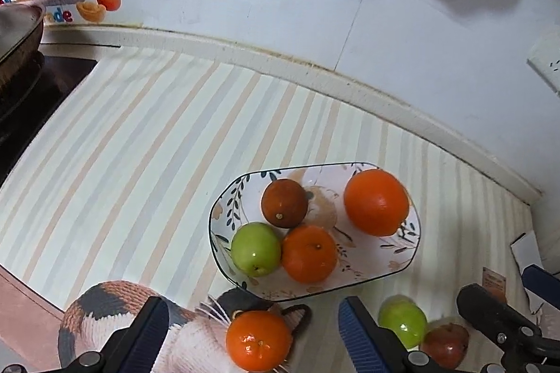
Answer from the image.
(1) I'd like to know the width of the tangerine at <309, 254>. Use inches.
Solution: Looks like 2.4 in.
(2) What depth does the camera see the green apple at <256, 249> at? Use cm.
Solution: 28.4 cm or so.
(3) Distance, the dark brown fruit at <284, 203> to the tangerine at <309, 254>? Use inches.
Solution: They're about 2.4 in apart.
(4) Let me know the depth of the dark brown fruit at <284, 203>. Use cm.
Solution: It's 30.8 cm away.
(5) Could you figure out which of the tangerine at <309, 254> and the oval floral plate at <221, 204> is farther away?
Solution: The oval floral plate is the more distant one.
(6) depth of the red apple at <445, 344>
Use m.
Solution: I'd estimate 0.264 m.
